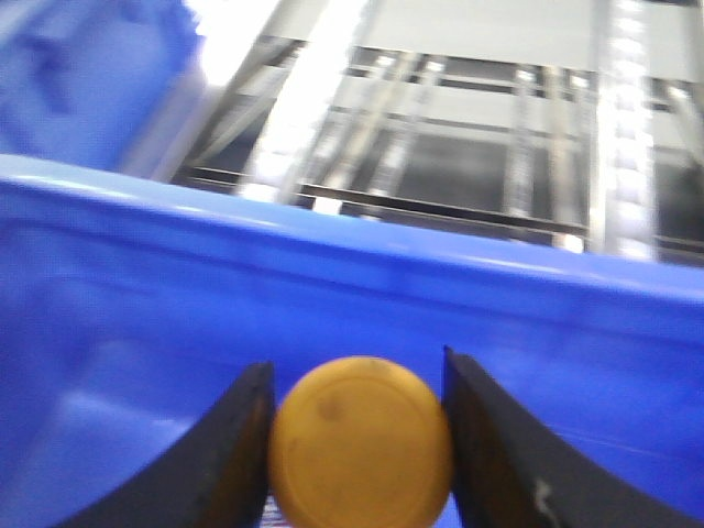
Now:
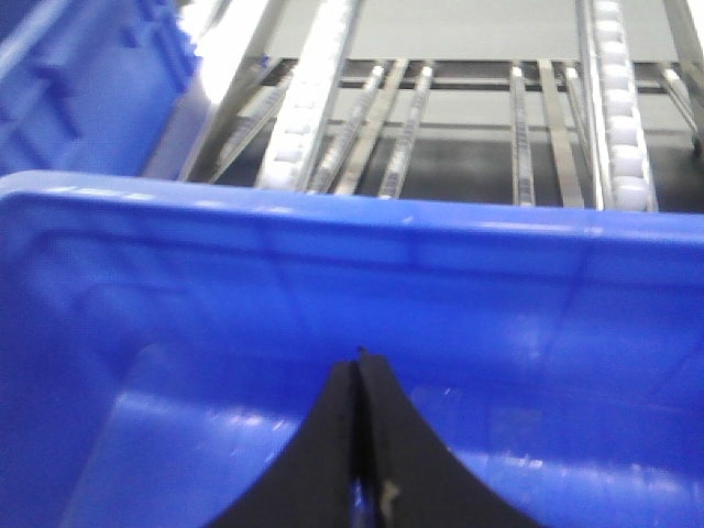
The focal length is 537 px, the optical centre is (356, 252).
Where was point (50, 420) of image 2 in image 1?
out of view
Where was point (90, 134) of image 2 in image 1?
[82, 109]
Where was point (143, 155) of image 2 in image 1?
[133, 135]
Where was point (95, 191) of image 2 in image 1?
[67, 184]
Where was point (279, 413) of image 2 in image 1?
hidden
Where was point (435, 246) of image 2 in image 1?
[422, 276]
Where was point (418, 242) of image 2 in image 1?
[405, 270]
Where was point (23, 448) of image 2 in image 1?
out of view
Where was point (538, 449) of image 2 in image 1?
hidden
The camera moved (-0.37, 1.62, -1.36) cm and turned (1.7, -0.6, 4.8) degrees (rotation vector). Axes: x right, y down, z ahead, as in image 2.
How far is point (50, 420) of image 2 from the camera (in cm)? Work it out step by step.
In image 1: out of view, so can't triangulate
Depth by eye ≈ 30.2 cm
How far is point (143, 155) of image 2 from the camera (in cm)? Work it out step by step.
In image 1: (133, 135)
Lens distortion: small
Corrected for the turn = (133, 135) rotated by (-1.7, 0.6, -4.8) degrees = (133, 171)
Disparity in y = 171 − 155 = 16 px
Pixels from centre = 171 − 252 = -81 px
Depth = (focal length × move down − pixels from centre × move ahead) / disparity = (537 × 1.62 − (-81) × (-1.36)) / 16 = (869.94 − 110.16) / 16 = 759.78 / 16 = 47.5 cm
